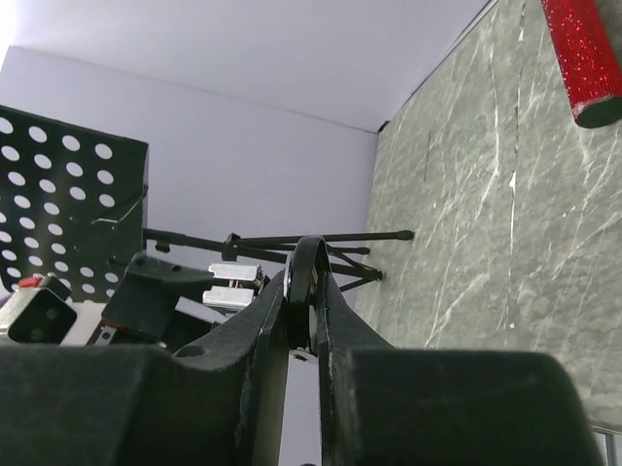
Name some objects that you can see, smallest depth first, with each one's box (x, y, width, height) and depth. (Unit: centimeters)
- red glitter cylinder: [541, 0, 81, 128]; 31.5 cm
- black tripod stand: [144, 228, 271, 64]; 69.4 cm

